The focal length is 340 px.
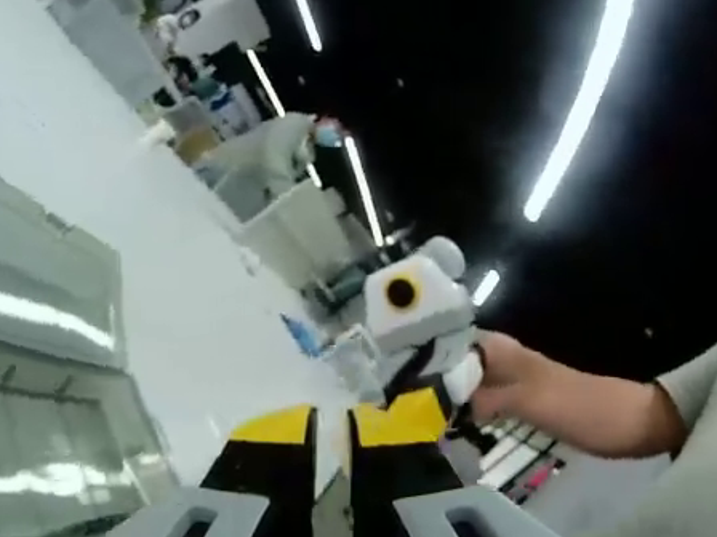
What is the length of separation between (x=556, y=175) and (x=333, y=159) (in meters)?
3.667

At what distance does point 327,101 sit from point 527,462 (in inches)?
222.03

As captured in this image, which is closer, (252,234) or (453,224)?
(252,234)

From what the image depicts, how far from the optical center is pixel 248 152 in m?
1.512

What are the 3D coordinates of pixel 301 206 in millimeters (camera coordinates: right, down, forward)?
(-217, -238, 1285)

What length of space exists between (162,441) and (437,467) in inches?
9.29

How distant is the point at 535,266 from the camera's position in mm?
3445

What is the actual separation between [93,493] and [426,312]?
0.283 metres

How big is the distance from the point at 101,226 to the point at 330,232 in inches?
47.79

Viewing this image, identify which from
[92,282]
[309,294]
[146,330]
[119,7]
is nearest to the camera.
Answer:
[92,282]

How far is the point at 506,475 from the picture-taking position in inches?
123.80

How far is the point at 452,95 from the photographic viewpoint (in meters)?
3.009

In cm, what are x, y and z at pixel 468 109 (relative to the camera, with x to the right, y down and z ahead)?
(111.0, -154.7, 297.2)

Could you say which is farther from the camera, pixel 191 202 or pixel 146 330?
pixel 191 202

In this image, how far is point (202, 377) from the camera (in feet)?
1.354

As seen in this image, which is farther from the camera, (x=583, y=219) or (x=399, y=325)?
(x=583, y=219)

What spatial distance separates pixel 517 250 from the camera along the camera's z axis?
11.661 ft

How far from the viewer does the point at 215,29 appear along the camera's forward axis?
3381mm

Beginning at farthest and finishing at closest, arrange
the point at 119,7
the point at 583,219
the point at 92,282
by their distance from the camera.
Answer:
the point at 583,219, the point at 119,7, the point at 92,282

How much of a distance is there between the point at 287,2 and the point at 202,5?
1200mm

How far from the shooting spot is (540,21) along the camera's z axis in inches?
68.18

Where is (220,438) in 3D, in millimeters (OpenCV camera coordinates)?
(-163, 209, 351)

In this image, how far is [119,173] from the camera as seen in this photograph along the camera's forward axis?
527 mm
